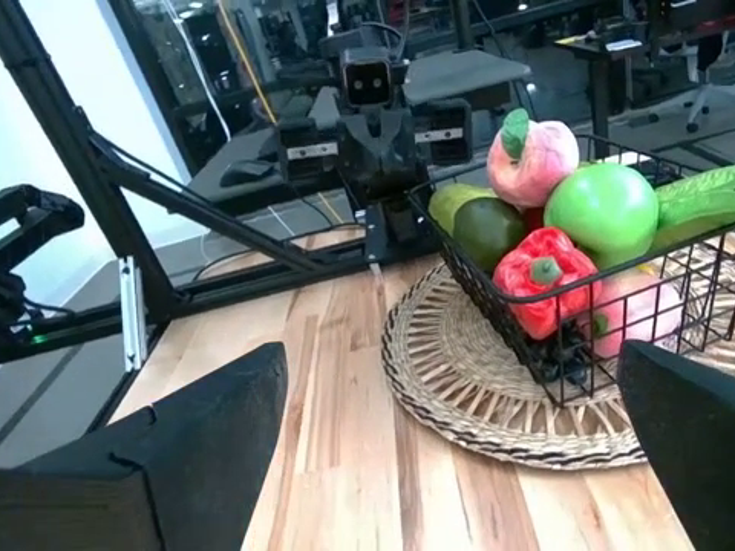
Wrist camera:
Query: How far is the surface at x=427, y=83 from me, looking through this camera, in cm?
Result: I'd say 105.8 centimeters.
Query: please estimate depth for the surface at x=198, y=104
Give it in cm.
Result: Depth: 369.8 centimeters.
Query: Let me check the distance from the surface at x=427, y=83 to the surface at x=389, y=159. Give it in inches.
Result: About 27.0 inches.
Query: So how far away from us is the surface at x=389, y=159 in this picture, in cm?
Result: Its depth is about 45.4 centimeters.
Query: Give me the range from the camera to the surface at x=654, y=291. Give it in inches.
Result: The camera is 13.6 inches from the surface at x=654, y=291.
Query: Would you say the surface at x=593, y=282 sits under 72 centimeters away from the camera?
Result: yes
